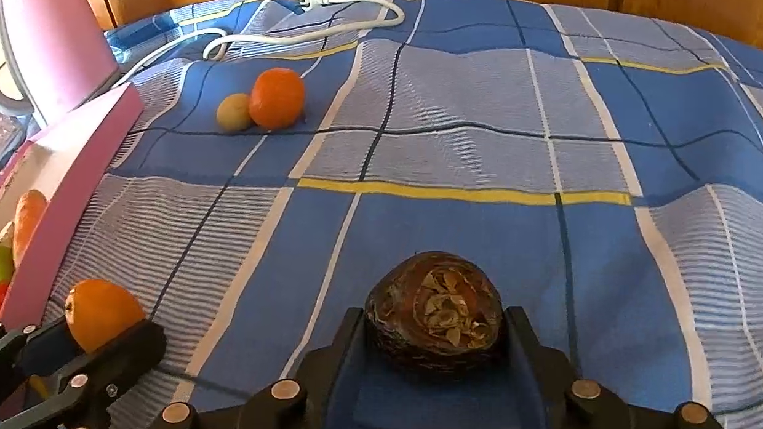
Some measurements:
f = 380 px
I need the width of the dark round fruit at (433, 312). 4.1 centimeters
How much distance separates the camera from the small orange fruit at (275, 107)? 20.2 centimeters
